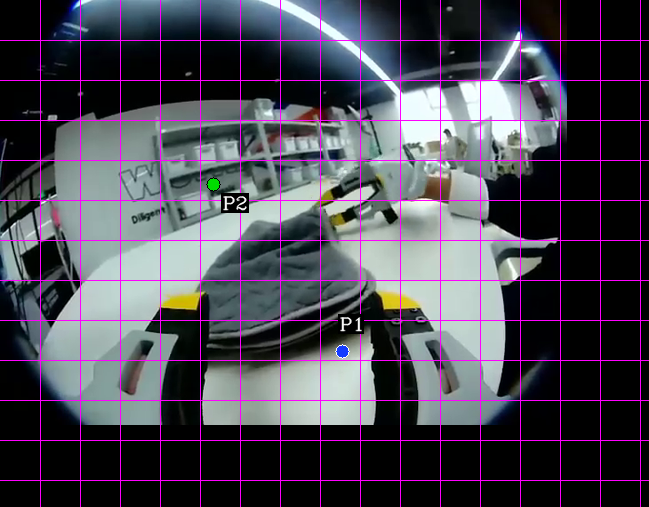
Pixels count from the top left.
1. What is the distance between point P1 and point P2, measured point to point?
119.7in.
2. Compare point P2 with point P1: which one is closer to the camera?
Point P1.
